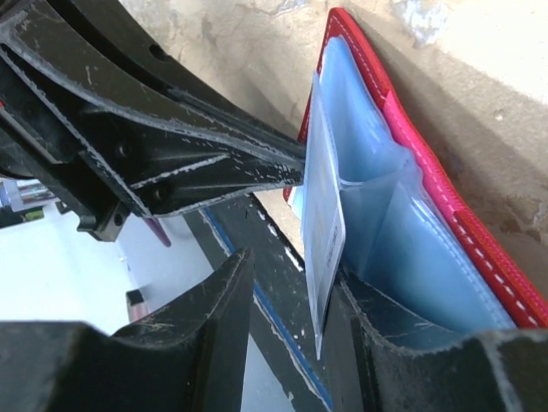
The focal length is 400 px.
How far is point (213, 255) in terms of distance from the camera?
33.2 cm

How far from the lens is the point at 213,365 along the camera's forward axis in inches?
2.89

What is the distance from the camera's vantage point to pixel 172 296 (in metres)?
0.52

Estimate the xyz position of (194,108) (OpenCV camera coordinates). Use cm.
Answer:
(-3.2, -4.0, 16.2)

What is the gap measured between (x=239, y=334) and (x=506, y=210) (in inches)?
3.40

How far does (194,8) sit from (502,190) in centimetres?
22.1

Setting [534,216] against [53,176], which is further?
[53,176]

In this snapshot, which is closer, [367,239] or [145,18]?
[367,239]

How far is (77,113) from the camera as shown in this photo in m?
0.15

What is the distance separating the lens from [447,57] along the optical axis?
118 millimetres

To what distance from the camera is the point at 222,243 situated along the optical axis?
0.31 m

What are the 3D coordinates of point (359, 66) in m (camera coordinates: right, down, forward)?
(0.030, -0.049, 0.137)

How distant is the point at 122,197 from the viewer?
0.605 feet

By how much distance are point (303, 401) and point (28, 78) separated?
23.6cm

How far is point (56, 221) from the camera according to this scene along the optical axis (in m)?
2.83

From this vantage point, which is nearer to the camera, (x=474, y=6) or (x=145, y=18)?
(x=474, y=6)

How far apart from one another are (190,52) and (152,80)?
0.13 metres

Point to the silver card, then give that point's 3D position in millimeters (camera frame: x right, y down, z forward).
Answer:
(325, 222), at (17, 5, 128)
